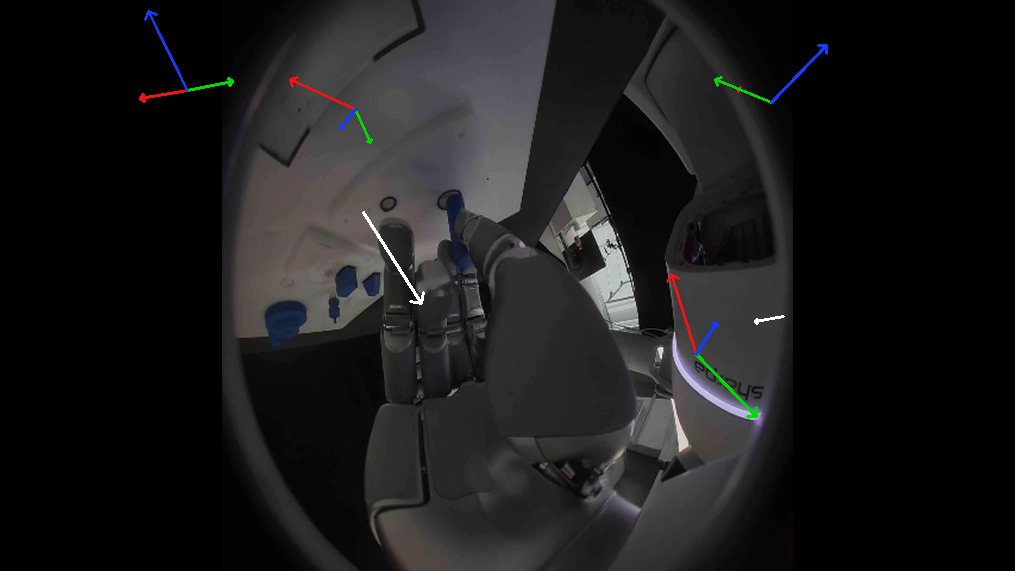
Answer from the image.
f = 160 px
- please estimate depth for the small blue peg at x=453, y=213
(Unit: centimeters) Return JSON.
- {"estimate_cm": 12}
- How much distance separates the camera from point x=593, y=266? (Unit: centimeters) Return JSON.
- {"estimate_cm": 155}
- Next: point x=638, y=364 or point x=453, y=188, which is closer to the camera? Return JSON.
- {"estimate": "point x=453, y=188"}
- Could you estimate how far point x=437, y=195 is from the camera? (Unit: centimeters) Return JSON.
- {"estimate_cm": 12}
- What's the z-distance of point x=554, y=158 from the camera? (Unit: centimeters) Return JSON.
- {"estimate_cm": 16}
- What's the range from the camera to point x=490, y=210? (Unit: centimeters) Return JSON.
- {"estimate_cm": 19}
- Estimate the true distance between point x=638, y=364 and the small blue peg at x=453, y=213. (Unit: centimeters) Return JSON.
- {"estimate_cm": 53}
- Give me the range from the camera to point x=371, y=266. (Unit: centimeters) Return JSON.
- {"estimate_cm": 14}
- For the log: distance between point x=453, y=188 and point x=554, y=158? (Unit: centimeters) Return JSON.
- {"estimate_cm": 12}
